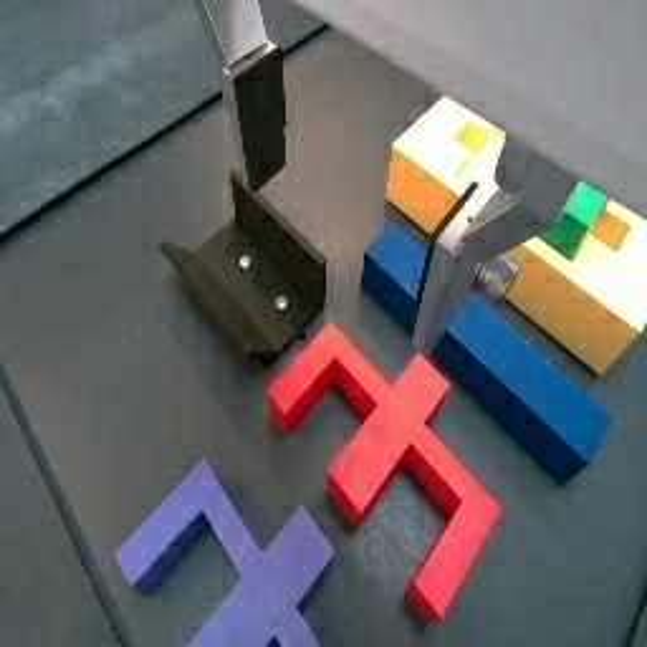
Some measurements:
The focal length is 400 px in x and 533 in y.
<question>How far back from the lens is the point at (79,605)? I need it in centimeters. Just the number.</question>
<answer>23.9</answer>
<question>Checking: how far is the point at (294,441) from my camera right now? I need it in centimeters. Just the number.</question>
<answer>30.2</answer>
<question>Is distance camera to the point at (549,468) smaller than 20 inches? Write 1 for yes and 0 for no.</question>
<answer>1</answer>
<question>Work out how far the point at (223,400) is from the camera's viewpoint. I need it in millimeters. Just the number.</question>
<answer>316</answer>
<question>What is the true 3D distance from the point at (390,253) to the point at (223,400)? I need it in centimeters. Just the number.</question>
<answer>16.5</answer>
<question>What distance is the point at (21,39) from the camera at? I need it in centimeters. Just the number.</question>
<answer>54.2</answer>
